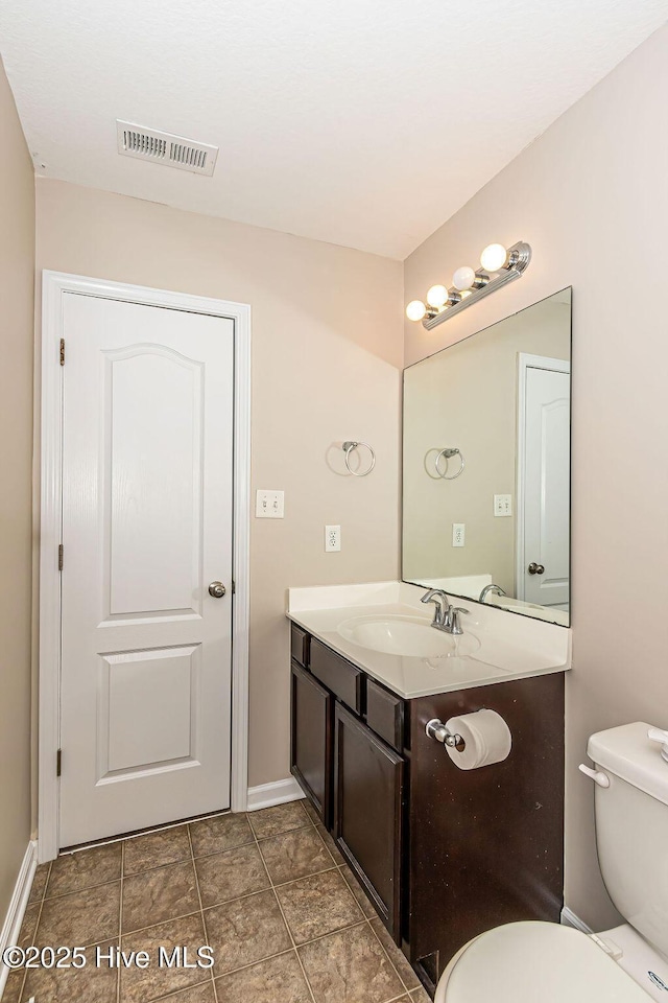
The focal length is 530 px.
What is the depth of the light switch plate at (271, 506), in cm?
216.8
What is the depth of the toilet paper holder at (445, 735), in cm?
129.9
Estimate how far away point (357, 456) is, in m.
2.305
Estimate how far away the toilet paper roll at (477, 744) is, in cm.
128.2
